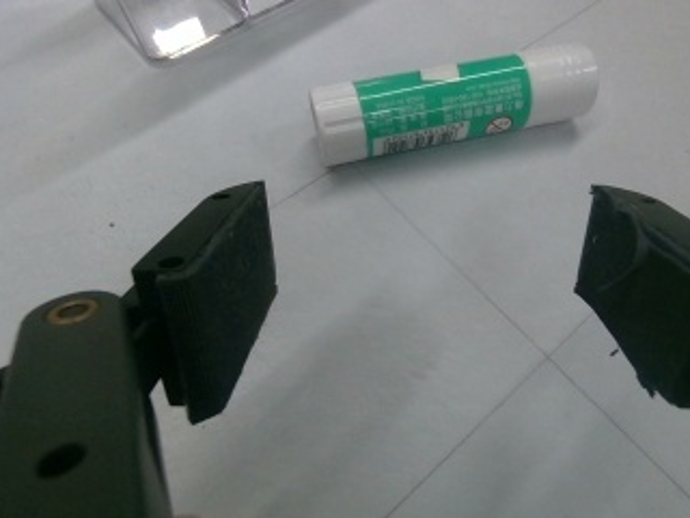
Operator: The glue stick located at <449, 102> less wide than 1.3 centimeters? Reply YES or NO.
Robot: NO
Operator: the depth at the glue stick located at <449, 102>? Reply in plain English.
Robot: From the lens, the glue stick located at <449, 102> is about 15.0 centimeters away.
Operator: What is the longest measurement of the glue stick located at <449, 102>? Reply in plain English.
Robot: The maximum extent of the glue stick located at <449, 102> is roughly 9.6 centimeters.
